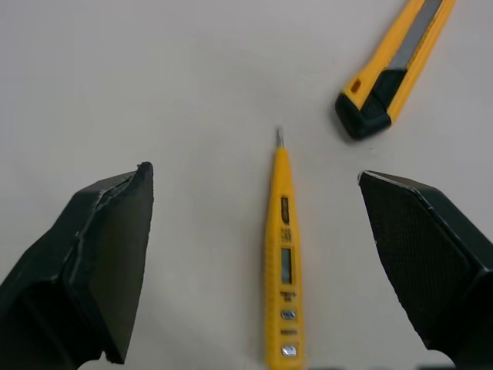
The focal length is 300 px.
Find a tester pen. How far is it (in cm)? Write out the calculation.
Pixel: (282, 254)
Opposite edges: (265, 249), (299, 249)
Apparent span = 299 − 265 = 34 px
Real span ≈ 1.7 cm
Depth = focal length × real span ÷ apparent span = 300 × 1.7 ÷ 34 = 15.0 cm
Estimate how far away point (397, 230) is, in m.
0.077
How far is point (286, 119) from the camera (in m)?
0.185
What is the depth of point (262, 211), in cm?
16.2
